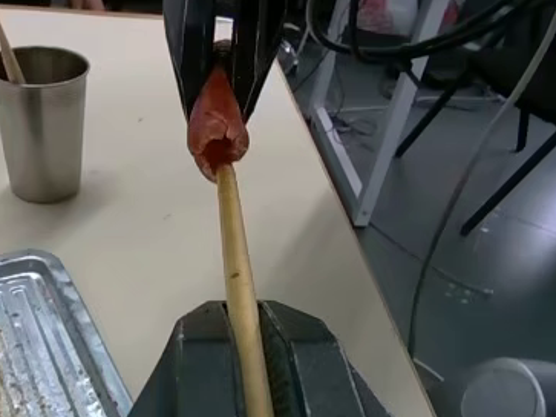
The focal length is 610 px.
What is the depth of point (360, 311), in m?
0.35
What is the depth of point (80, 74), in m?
0.39
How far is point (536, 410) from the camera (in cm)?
42.0
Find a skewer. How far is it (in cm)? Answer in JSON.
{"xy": [241, 313], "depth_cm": 8.9}
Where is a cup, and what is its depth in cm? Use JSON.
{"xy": [39, 123], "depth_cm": 36.6}
